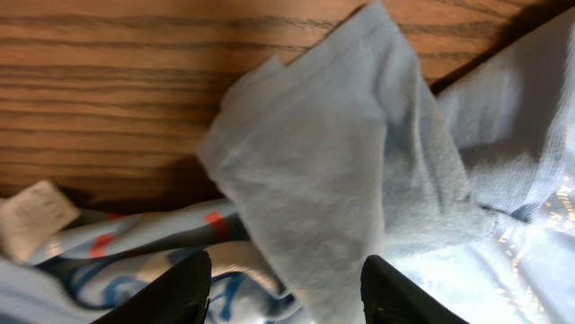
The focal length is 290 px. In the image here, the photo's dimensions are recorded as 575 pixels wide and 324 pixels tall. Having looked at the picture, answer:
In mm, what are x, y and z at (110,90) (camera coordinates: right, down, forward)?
(-73, -29, 118)

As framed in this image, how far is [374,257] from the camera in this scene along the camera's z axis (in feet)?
0.289

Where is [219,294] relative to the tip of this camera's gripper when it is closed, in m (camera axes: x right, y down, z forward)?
(-0.028, 0.021, 0.025)

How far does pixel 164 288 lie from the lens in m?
0.067

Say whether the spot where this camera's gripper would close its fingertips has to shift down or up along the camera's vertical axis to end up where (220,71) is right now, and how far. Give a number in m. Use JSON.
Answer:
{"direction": "up", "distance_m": 0.071}

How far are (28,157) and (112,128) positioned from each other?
38 mm

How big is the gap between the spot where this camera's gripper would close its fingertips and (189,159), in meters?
0.067

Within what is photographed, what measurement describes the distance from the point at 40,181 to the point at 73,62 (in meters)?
0.055

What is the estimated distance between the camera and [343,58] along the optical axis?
11.7 cm

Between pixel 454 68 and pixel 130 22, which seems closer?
pixel 130 22

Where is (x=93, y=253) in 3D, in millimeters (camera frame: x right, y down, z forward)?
(-79, 37, 118)

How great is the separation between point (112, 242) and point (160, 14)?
3.62 inches

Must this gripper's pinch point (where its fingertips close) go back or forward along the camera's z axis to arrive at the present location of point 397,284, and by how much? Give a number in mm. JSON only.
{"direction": "back", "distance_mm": 24}

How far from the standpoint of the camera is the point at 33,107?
11.6 cm

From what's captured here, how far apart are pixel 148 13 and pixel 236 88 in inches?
1.67

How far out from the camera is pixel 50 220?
0.379 feet

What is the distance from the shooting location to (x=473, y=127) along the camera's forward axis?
0.116 meters

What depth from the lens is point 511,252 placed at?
173mm

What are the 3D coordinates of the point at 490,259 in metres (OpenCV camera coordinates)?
(0.121, 0.058, 0.173)

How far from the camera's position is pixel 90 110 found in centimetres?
11.9

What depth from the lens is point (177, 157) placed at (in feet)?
0.427

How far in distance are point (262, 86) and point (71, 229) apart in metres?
0.096

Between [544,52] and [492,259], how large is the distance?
121 mm
